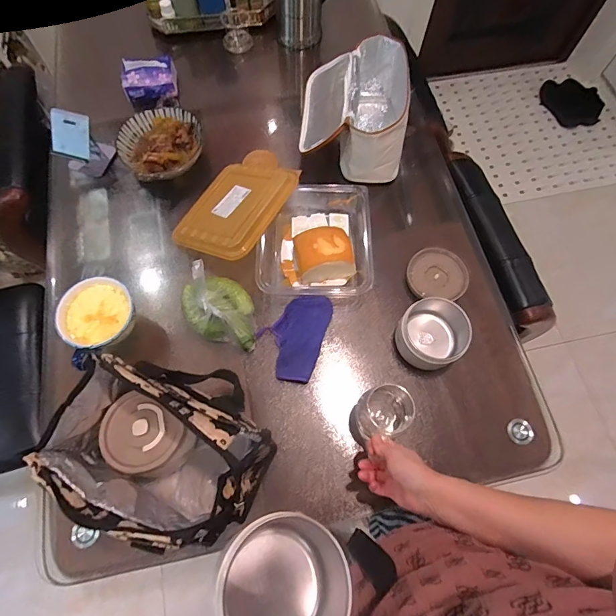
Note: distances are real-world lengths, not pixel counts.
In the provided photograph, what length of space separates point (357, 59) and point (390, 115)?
0.170 m

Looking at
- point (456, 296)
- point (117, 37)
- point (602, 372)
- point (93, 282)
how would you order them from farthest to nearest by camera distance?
point (602, 372) → point (117, 37) → point (456, 296) → point (93, 282)

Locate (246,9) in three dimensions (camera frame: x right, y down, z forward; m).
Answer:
(-0.152, -0.735, 0.958)

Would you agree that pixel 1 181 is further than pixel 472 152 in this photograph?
No

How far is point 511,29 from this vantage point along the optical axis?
5.897 ft

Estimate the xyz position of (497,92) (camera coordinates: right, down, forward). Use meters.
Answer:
(0.895, -1.018, 1.839)

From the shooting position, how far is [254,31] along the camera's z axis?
1.038 m

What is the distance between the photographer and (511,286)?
34.55 inches

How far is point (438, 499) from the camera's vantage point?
466mm

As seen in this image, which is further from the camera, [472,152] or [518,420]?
[472,152]

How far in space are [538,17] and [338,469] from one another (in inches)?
85.57

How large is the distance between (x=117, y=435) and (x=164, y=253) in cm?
44.9

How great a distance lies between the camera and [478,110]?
5.869 ft

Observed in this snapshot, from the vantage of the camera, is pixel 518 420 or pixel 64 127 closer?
pixel 518 420

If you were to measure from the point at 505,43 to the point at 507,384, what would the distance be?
1.879m

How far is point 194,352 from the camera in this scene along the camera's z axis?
77.3 centimetres

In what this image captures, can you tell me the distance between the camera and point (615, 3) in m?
1.713

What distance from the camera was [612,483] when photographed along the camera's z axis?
1.466 m

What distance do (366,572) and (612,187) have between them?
198.4cm

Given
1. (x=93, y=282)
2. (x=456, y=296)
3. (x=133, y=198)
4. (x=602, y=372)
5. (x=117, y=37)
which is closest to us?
(x=93, y=282)

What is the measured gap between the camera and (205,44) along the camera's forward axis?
1.031 m

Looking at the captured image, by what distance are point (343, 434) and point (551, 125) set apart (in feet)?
5.941

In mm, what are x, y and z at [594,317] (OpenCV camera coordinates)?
(1491, 47, 2031)
